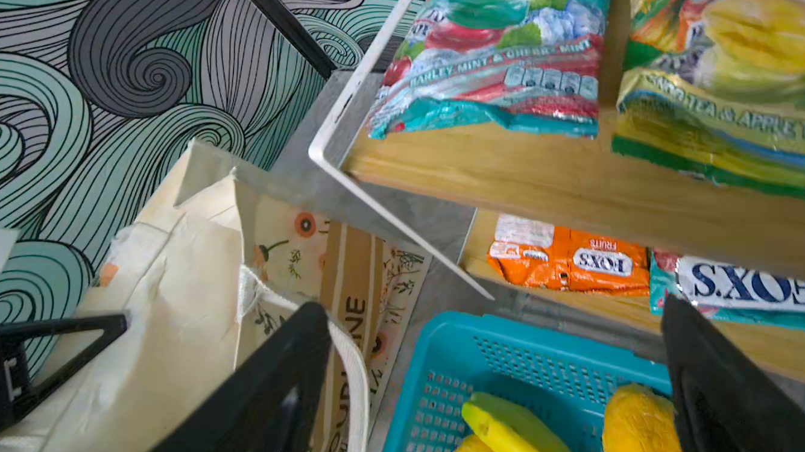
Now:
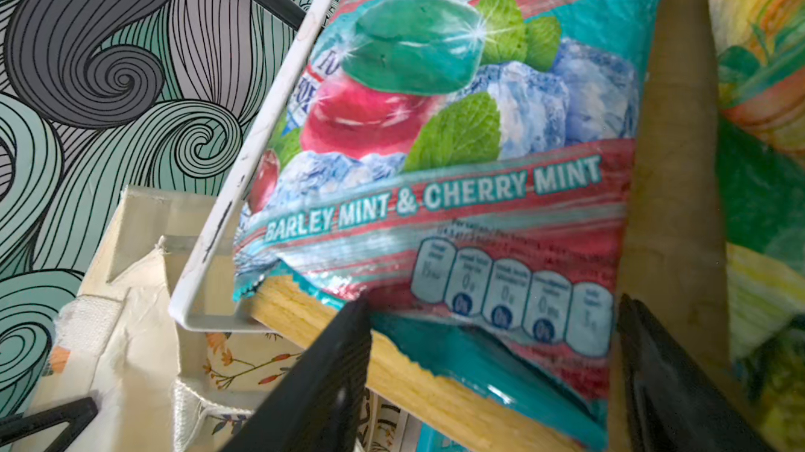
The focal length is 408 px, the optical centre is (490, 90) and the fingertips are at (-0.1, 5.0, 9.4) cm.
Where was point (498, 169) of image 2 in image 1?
[541, 46]
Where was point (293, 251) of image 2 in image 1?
[431, 85]
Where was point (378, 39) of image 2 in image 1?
[469, 5]
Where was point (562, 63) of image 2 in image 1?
[569, 6]
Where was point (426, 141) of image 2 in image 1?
[504, 40]
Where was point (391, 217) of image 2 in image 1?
[489, 64]
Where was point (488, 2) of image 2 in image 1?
out of view
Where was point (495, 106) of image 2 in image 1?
[538, 27]
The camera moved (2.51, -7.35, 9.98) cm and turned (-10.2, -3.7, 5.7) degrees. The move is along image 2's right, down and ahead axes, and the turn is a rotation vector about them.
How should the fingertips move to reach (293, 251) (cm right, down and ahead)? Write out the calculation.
Match in image 1: (431, 85)
Lens distortion: small
Without the rotation = (431, 85) rotated by (10.2, 3.7, -5.7) degrees = (453, 17)
Parallax in y = 17 - 251 = -234 px
Pixels from centre = 17 - 90 = -73 px
Depth = (focal length * move down - pixels from centre * move ahead) / parallax = (408 * (-7.35) - (-73) * 9.98) / (-234) = (-2998.8 - (-728.54)) / (-234) = -2270.26 / (-234) = 9.7 cm
Right of the camera: about -4.7 cm
Down from the camera: about 3.6 cm
From the fingertips = (right, down, depth) - fingertips = (-4.7, 3.6, 9.7) - (-0.1, 5.0, 9.4) = (-4.6, -1.4, 0.3) cm
Between the fingers? maybe
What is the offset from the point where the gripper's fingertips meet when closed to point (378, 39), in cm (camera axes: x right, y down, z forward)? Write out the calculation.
Match in image 1: (469, 5)
Lens distortion: small
Without the rotation = (469, 5) rotated by (10.2, 3.7, -5.7) degrees = (482, -73)
Parallax in y = -73 - 39 = -112 px
Pixels from centre = -73 - 90 = -163 px
Depth = (focal length * move down - pixels from centre * move ahead) / parallax = (408 * (-7.35) - (-163) * 9.98) / (-112) = (-2998.8 - (-1626.74)) / (-112) = -1372.06 / (-112) = 12.3 cm
Right of the camera = (x - centre x) * depth / focal length = (378 - 490) * 12.3 / 408 = -3.4 cm
Down from the camera = (y - centre y) * depth / focal length = (39 - 90) * 12.3 / 408 = -1.5 cm
From the fingertips = (right, down, depth) - fingertips = (-3.4, -1.5, 12.3) - (-0.1, 5.0, 9.4) = (-3.3, -6.5, 2.9) cm
Between the fingers? no
